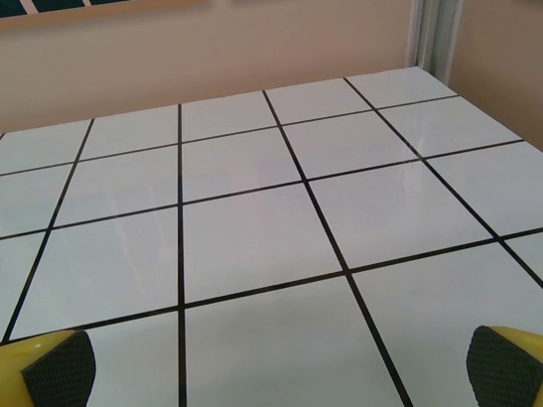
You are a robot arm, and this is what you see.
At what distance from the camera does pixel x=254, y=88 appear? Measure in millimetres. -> 483 mm.
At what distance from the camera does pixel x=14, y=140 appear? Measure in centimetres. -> 42.5 cm.
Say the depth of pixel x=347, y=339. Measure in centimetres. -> 20.1 cm.
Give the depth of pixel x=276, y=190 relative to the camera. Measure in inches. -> 12.2 in.
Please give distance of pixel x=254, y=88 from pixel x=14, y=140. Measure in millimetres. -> 276 mm.
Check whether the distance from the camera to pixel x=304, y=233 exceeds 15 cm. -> Yes.
